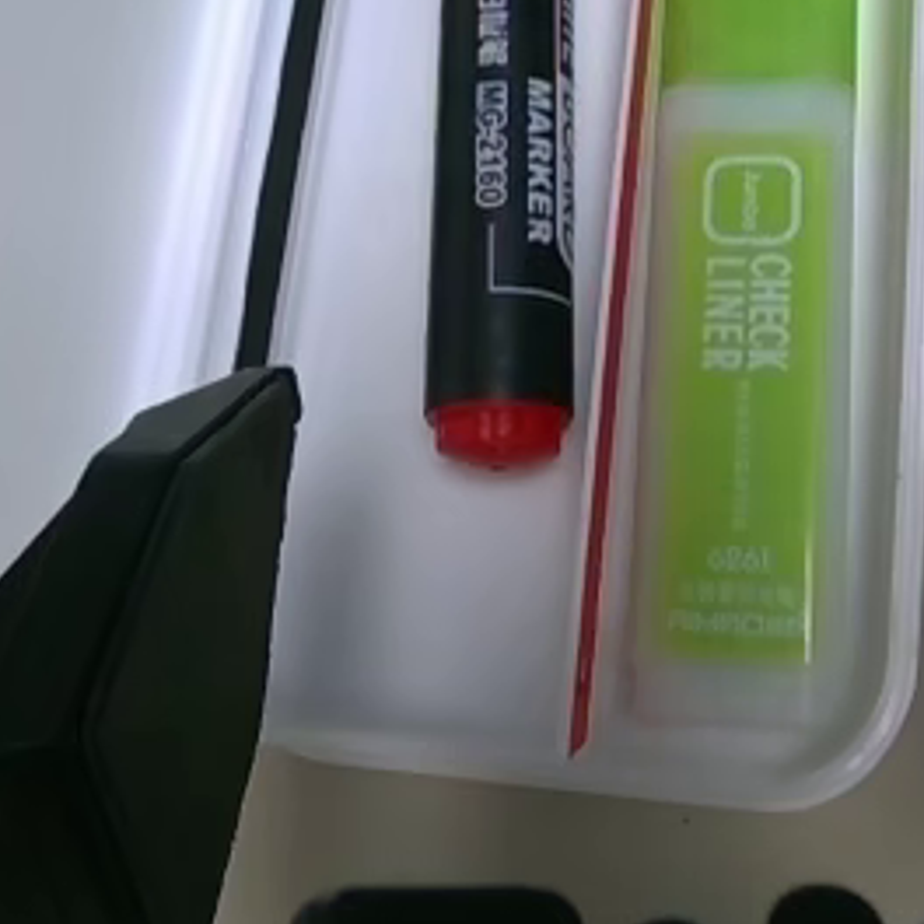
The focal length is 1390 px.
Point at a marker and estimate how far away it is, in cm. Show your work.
Pixel: (498, 313)
Edge pixels: (442, 43), (572, 43)
Size in pixels = 572 - 442 = 130 px
Real size ≈ 1.7 cm
Distance from the camera = focal length × real size / size in pixels = 1390 × 1.7 / 130 = 18.2 cm
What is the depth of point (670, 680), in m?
0.157
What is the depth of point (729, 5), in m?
0.179
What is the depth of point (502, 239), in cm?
16.9
